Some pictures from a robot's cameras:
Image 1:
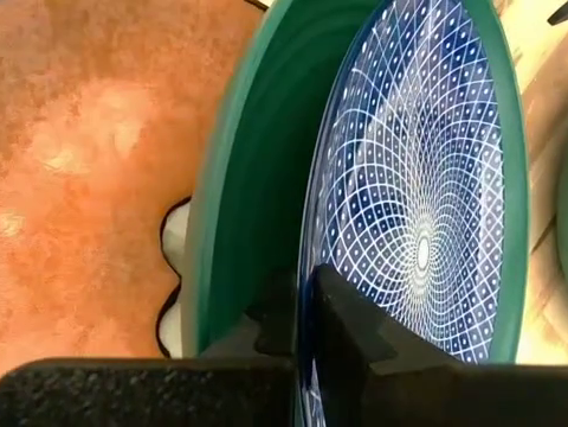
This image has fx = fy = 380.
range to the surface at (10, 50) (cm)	11.7
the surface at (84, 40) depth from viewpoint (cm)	12.9
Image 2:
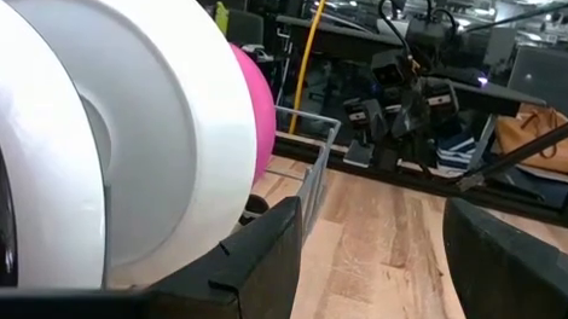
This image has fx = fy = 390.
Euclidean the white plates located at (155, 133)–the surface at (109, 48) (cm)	5.3
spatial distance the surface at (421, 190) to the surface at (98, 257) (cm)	57.5
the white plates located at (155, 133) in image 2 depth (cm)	23.3
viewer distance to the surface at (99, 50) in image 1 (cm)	13.2
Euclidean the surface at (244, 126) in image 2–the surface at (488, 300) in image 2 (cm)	18.2
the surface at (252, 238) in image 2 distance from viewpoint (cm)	7.9
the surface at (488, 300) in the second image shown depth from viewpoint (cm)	7.5
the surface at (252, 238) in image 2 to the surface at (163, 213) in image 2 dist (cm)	17.3
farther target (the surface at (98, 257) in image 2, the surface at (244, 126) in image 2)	surface at (244, 126) in image 2
